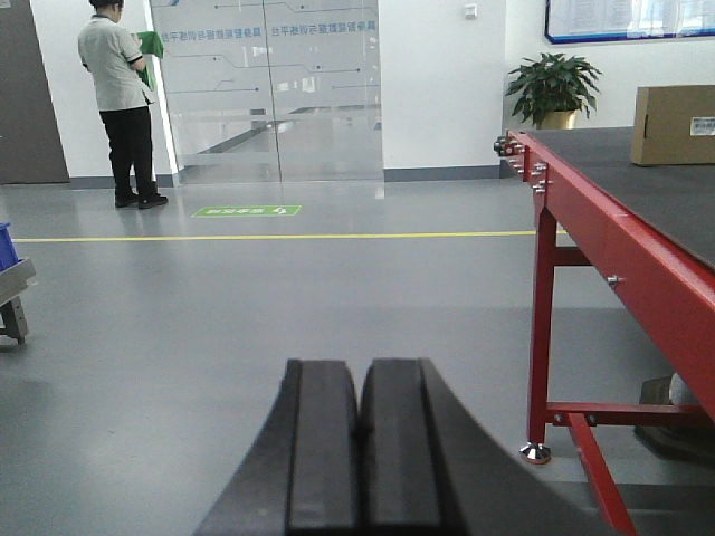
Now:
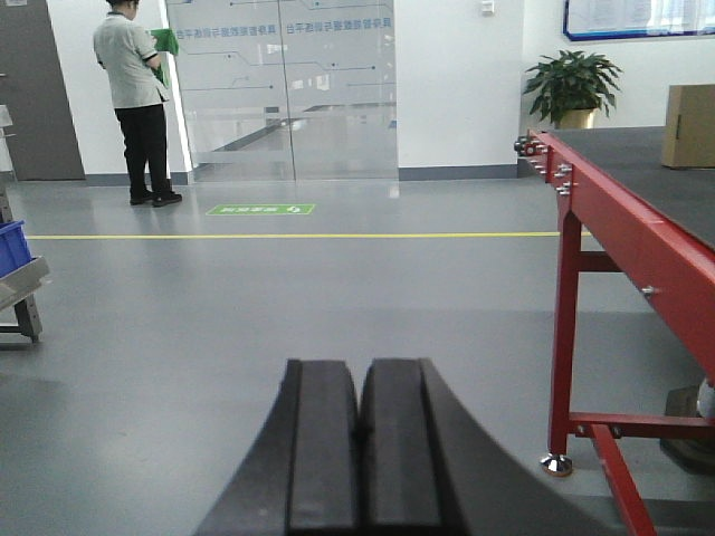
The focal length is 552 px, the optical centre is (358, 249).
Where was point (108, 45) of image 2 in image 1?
[93, 47]
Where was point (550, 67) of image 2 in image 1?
[531, 69]
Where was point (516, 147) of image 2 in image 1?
[496, 148]
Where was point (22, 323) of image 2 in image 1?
[9, 325]
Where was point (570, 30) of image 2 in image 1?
[551, 33]
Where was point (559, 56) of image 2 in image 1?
[540, 58]
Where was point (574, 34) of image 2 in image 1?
[555, 36]
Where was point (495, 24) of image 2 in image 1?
[477, 27]
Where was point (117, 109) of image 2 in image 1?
[102, 112]
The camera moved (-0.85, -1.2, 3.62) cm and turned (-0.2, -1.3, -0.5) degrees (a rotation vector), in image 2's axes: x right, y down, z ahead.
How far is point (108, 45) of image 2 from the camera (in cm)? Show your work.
Same point in image 1: (93, 47)
Lens distortion: small
Corrected for the turn = (93, 47) rotated by (0.2, 1.3, 0.5) degrees = (110, 45)
Disparity in x = 110 - 108 = 2 px, too small to triangulate
Depth ≈ 369.5 cm
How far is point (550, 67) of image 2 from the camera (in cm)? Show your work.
Same point in image 1: (531, 69)
Lens distortion: small
Corrected for the turn = (531, 69) rotated by (0.2, 1.3, 0.5) degrees = (547, 67)
Disparity in x = 547 - 550 = -3 px, too small to triangulate
Depth ≈ 403.6 cm
